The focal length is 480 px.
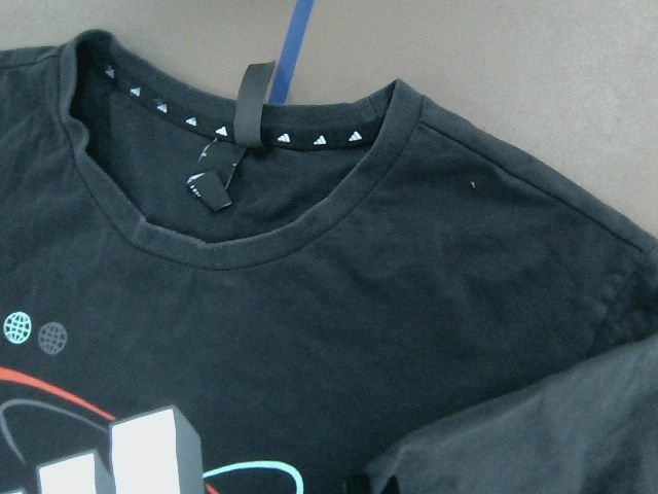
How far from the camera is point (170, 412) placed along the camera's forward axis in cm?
25.1

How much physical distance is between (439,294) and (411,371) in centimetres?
4.0

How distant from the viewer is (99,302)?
0.263 m

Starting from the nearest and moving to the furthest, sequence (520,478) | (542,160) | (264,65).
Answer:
1. (520,478)
2. (542,160)
3. (264,65)

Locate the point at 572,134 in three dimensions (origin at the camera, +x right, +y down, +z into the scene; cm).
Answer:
(12.3, -5.7, 24.3)

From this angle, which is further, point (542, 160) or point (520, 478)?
point (542, 160)

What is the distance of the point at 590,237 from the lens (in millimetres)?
231

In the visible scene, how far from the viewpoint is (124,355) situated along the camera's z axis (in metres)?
0.258

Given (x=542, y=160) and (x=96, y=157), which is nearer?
(x=542, y=160)

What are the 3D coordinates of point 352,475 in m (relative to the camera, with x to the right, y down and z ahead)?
(0.011, 0.113, 0.233)

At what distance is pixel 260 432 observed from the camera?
24.3cm

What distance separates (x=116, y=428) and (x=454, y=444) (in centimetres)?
17.5

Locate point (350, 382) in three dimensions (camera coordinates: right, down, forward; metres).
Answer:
(0.010, 0.069, 0.239)

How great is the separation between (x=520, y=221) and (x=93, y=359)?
238 millimetres

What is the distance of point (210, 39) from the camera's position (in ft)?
0.910

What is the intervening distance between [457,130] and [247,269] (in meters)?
0.129

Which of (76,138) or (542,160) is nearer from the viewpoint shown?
(542,160)

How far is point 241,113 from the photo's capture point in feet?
0.826

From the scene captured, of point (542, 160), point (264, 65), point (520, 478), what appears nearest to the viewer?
point (520, 478)

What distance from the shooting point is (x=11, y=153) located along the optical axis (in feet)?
0.925

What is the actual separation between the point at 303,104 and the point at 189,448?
0.194 m

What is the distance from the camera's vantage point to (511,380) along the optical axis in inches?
8.94

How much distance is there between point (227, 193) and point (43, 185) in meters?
0.111
